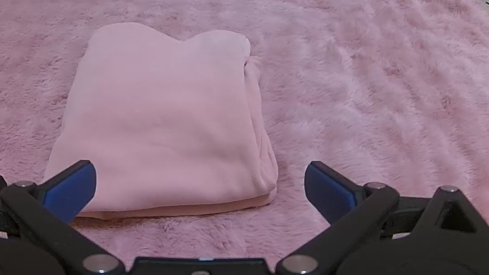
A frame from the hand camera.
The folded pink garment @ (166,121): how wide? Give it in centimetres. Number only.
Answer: 22.7
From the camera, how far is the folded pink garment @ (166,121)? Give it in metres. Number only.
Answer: 0.340
